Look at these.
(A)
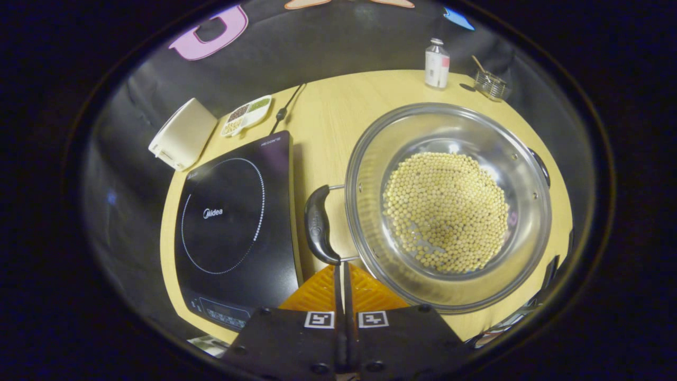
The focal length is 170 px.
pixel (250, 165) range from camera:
225 millimeters
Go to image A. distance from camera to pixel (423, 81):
343 millimeters
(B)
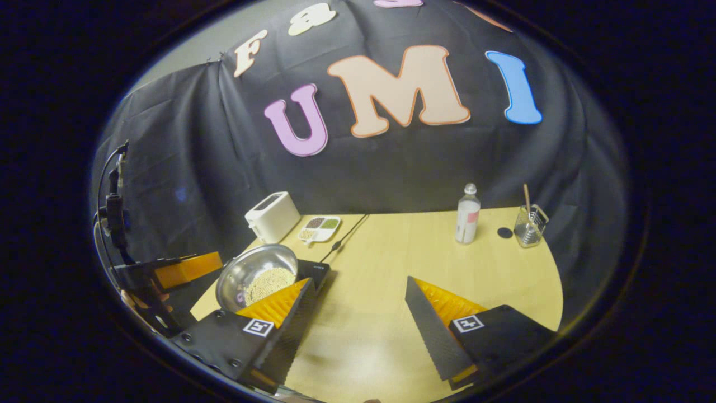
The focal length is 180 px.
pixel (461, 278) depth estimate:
359 millimeters
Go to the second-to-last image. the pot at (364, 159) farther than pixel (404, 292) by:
65 millimeters
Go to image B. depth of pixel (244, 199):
886 millimeters
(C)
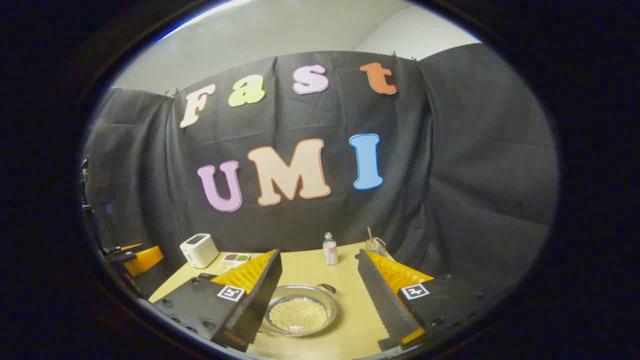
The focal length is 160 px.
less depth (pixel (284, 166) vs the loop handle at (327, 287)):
The loop handle at (327, 287)
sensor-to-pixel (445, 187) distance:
687 millimeters
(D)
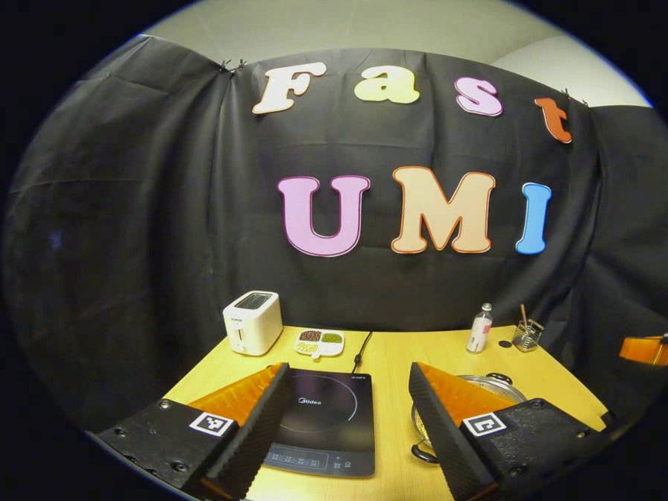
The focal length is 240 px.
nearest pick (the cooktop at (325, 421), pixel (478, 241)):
The cooktop at (325, 421)
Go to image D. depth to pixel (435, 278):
722 millimeters
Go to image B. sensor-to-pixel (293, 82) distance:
467 millimeters
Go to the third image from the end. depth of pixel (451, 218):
573 millimeters
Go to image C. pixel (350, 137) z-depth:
779 millimeters
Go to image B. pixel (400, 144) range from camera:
523 millimeters
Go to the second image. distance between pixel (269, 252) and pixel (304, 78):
655 millimeters
